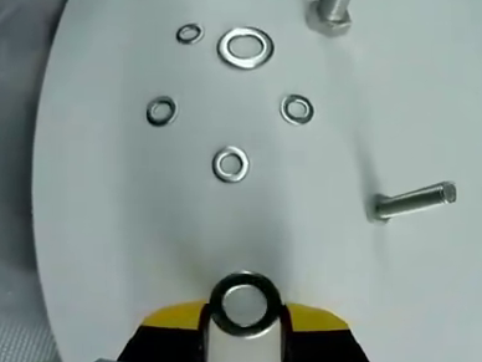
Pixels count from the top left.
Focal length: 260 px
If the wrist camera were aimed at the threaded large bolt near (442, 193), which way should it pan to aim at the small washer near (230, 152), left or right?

left

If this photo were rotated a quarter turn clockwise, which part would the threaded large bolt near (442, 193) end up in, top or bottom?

bottom

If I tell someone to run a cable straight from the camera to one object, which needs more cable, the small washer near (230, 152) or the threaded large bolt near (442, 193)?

the small washer

